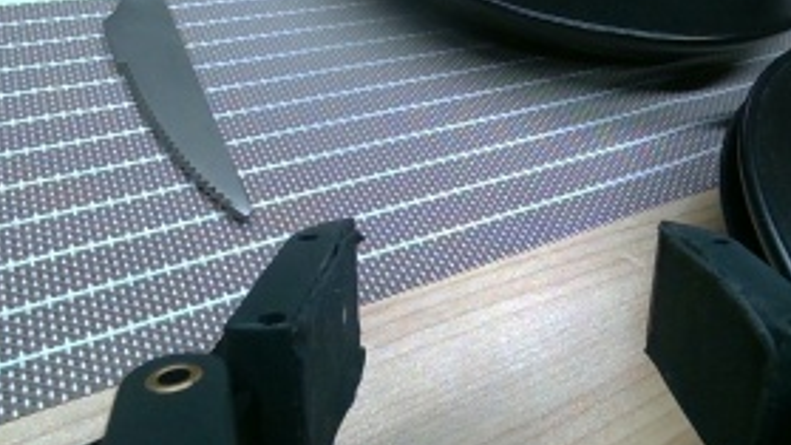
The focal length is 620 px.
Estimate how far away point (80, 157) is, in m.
0.157
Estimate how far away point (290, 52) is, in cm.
20.1
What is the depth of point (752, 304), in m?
0.073
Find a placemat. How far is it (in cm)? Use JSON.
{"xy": [463, 140], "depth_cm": 18.3}
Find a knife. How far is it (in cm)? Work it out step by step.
Location: (146, 43)
Edge pixels: (120, 73), (183, 47)
Size in pixels = √((183 − 120)² + (73 − 47)²) = 68 px
Physical size ≈ 2.0 cm
Depth = focal length × physical size / size in pixels = 620 × 2.0 / 68 = 18.2 cm
